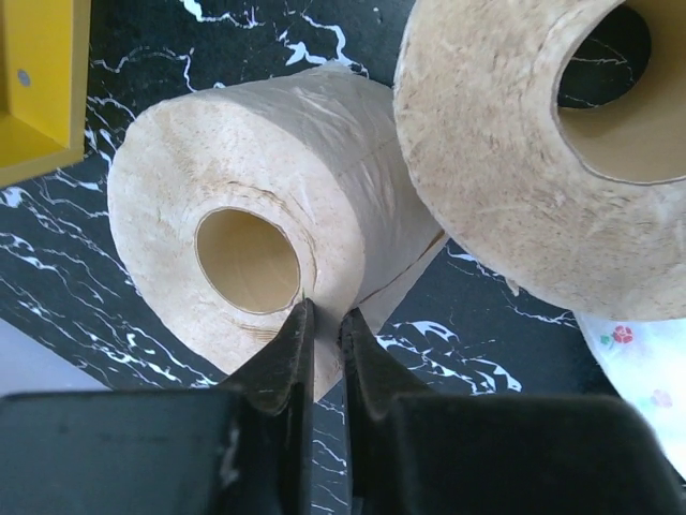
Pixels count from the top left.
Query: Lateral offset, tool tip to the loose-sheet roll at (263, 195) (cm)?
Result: 1.9 centimetres left
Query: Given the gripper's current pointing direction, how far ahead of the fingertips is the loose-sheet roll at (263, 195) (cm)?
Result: 0.8 centimetres
